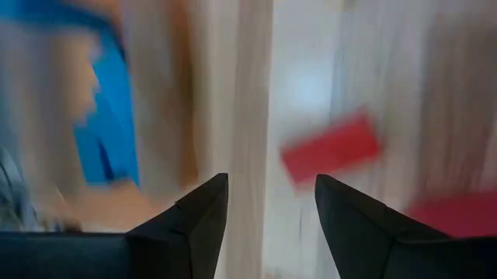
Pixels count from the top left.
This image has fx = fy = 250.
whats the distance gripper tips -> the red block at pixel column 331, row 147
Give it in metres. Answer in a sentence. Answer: The gap from the gripper tips to the red block at pixel column 331, row 147 is around 0.064 m.
